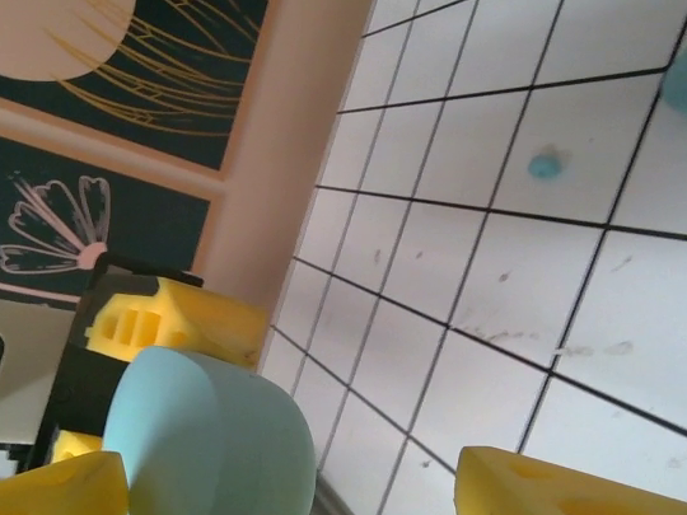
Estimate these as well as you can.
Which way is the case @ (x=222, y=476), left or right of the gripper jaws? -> left
